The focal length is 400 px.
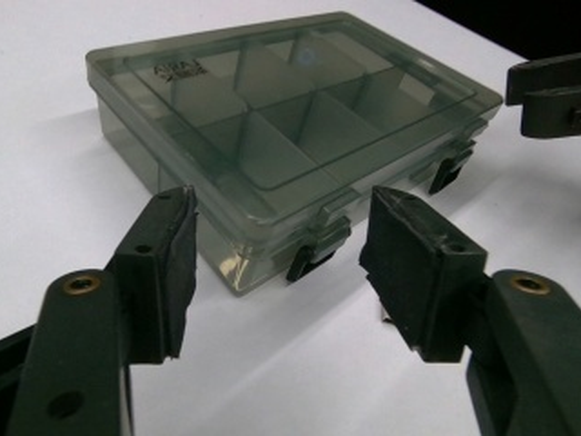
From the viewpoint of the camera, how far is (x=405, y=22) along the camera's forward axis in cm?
45.8

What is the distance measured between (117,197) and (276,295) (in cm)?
9.2

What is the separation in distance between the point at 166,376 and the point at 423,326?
9.9 centimetres

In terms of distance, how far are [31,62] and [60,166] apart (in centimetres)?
10.5

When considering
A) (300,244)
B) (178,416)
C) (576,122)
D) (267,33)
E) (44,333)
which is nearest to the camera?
(44,333)

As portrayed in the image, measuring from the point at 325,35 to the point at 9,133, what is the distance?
0.22 meters

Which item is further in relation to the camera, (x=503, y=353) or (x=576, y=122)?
(x=576, y=122)

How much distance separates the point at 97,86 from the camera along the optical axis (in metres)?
0.18

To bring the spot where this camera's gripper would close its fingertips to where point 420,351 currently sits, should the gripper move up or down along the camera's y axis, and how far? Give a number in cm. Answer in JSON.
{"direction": "down", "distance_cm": 2.6}

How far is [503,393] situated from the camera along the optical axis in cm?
6.8

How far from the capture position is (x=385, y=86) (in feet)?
0.80

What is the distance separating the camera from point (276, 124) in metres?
0.22

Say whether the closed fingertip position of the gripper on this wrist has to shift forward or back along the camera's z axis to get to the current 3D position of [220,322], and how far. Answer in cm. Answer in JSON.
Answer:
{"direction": "forward", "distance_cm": 4.8}

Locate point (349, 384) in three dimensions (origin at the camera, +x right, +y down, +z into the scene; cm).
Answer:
(2.3, 6.6, 15.8)

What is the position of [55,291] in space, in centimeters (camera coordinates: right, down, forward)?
(-4.2, 1.3, 6.6)

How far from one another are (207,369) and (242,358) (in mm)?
14

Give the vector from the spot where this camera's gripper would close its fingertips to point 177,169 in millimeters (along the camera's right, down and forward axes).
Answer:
(-47, -22, 45)

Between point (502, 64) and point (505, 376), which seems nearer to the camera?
point (505, 376)

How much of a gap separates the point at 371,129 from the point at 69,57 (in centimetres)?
21.0

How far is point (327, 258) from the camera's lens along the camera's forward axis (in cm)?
19.2

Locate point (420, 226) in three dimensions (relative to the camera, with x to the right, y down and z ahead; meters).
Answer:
(0.028, 0.002, 0.088)

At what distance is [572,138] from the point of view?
361 mm

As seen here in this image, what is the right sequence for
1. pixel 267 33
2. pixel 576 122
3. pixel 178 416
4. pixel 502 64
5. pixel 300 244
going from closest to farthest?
pixel 178 416 → pixel 300 244 → pixel 576 122 → pixel 267 33 → pixel 502 64

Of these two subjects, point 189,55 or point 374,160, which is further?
point 189,55

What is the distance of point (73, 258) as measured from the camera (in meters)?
0.16

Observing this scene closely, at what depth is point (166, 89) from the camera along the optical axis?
0.18 meters

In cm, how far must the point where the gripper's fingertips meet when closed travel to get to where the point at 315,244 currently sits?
4.8
